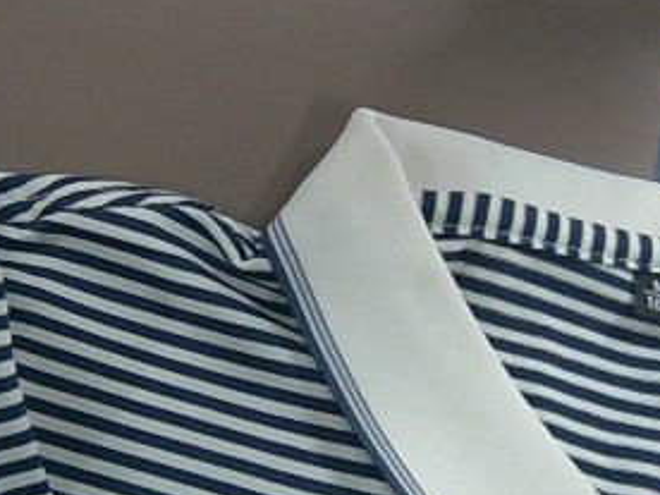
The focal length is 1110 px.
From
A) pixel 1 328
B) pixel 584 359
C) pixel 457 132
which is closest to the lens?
pixel 1 328

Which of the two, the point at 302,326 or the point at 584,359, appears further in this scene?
the point at 584,359

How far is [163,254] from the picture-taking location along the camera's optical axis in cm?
25.7

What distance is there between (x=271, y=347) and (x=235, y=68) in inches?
3.10

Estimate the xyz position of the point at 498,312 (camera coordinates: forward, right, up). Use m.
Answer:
(0.278, 0.042, -0.016)

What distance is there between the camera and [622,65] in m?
0.32

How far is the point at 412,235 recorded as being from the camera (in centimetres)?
26.7

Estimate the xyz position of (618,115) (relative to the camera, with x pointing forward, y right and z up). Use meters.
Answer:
(0.317, 0.081, 0.037)

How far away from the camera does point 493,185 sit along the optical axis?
0.28 meters

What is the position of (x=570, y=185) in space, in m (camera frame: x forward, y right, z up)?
(0.293, 0.063, 0.016)

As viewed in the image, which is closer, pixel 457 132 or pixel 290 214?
pixel 290 214

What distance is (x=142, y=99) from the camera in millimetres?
282

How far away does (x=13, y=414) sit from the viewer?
0.23 m

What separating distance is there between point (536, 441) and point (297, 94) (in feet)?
0.36

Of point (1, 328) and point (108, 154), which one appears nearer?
point (1, 328)

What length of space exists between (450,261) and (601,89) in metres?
0.08

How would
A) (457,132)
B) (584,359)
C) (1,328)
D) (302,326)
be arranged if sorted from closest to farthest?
(1,328), (302,326), (584,359), (457,132)

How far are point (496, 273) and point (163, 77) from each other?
3.84 inches

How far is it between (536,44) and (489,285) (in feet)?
0.26

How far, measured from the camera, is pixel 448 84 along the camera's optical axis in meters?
0.31

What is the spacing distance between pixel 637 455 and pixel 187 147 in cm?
13.5

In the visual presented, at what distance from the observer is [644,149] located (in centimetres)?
31.4

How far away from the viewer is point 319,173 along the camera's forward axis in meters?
0.27
